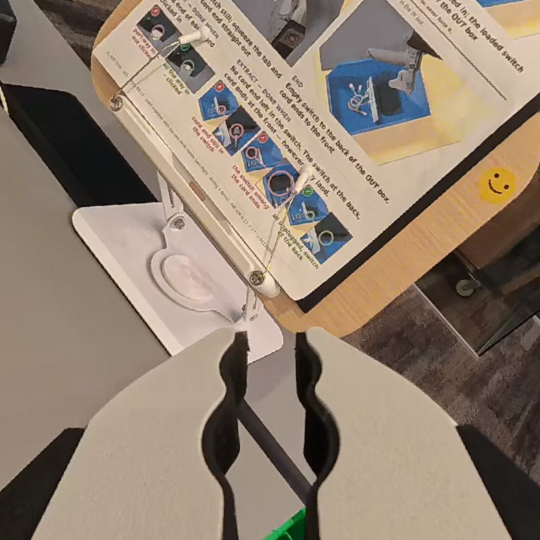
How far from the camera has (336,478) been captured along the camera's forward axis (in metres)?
0.080

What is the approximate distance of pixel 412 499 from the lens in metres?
0.076

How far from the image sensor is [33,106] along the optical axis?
2.215 ft

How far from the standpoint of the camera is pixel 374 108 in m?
0.434
